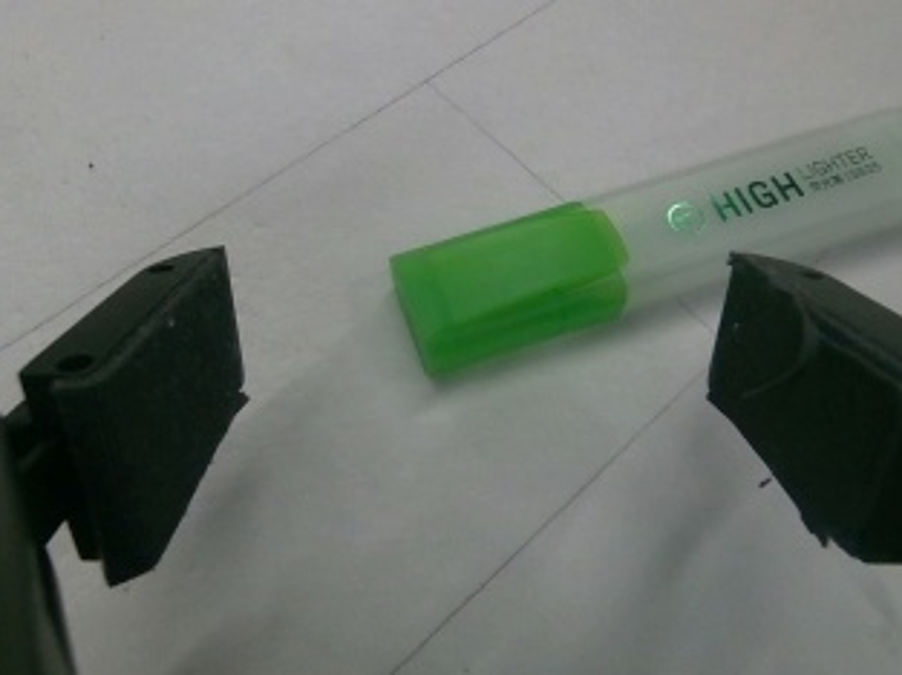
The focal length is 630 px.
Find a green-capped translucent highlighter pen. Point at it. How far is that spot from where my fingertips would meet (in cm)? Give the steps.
Where the fingertips would meet: pixel (463, 319), depth: about 10.8 cm
Green-capped translucent highlighter pen: pixel (543, 275), depth: about 11.5 cm
Ahead = object depth - fingertip depth = 11.5 - 10.8 = 0.7 cm
Right of the fingertips: about 1.5 cm
Down from the fingertips: about -0.8 cm
Total distance = sqrt(ahead^2 + right^2 + down^2) = sqrt(0.7^2 + 1.5^2 + (-0.8)^2) = 1.8 cm
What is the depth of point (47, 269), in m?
0.132
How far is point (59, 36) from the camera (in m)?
0.158
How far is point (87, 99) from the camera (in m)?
0.150
